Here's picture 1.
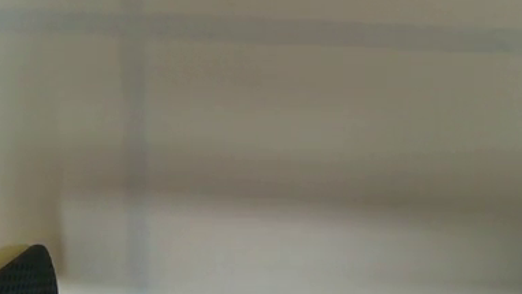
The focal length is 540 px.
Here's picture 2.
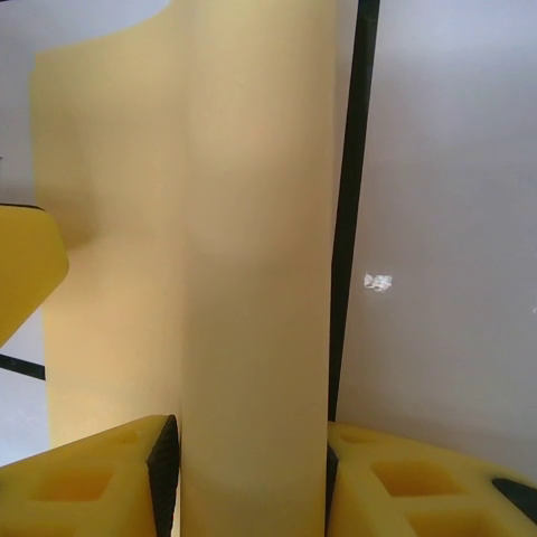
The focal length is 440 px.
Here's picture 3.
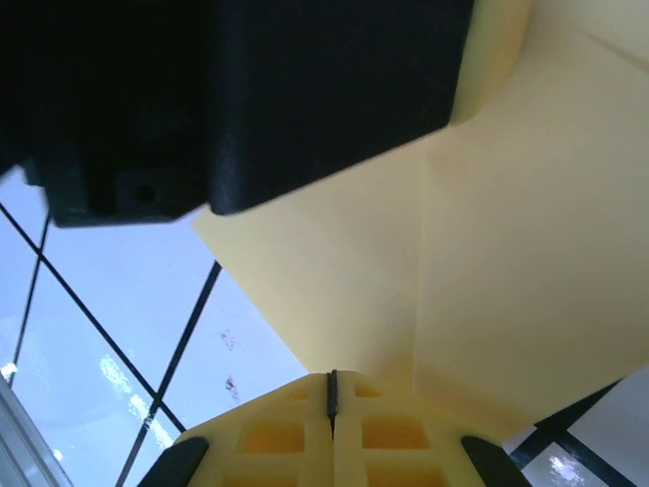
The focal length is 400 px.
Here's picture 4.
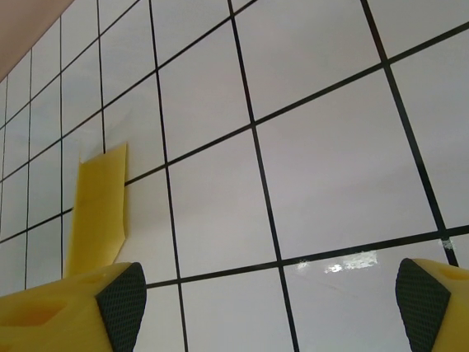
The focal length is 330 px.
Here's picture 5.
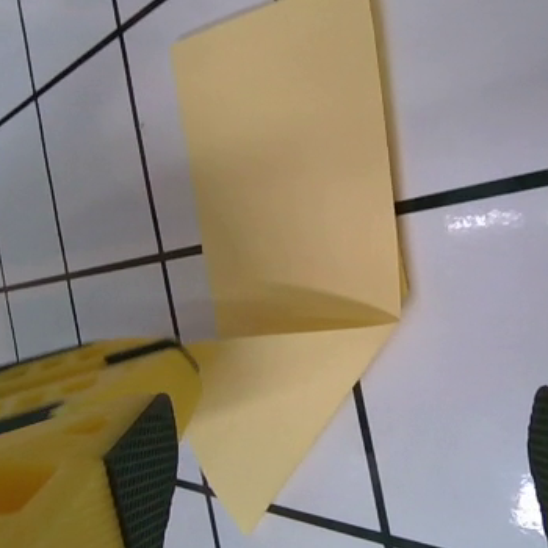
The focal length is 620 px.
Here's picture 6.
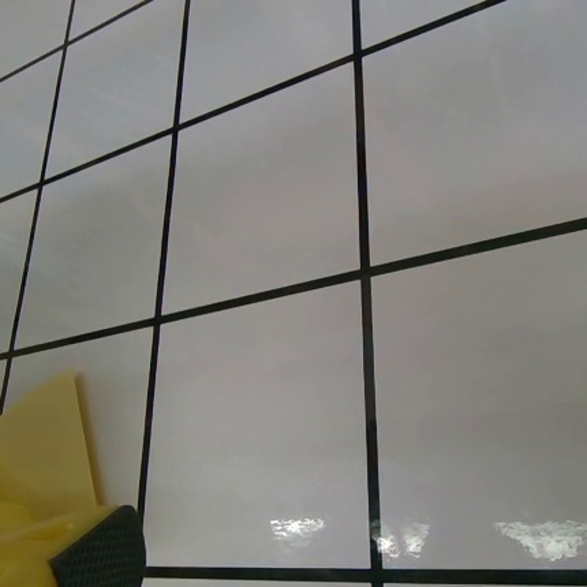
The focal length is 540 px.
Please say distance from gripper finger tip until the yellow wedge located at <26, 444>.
22.0 cm
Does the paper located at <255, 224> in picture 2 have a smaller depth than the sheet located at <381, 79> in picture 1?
yes
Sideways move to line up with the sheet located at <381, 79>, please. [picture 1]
right 1.2 cm
